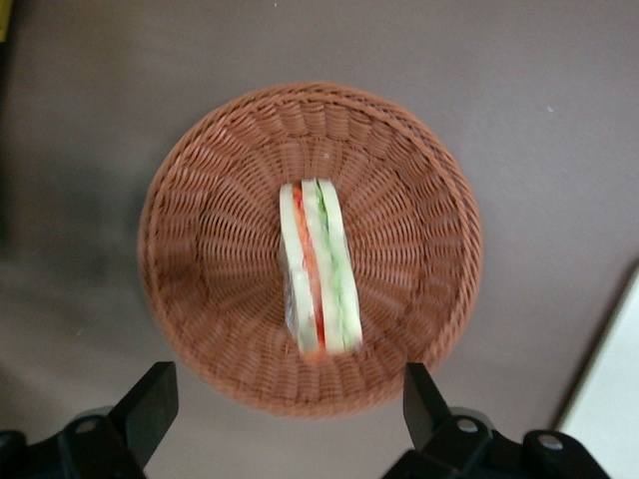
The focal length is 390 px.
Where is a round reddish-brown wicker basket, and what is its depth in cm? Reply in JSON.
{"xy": [209, 259], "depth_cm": 37.5}
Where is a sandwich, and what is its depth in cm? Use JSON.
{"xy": [317, 267], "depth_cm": 29.2}
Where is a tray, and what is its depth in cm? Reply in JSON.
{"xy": [611, 399], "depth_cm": 40.0}
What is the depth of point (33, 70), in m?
0.356
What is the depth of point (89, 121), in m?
0.363
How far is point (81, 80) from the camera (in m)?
0.357
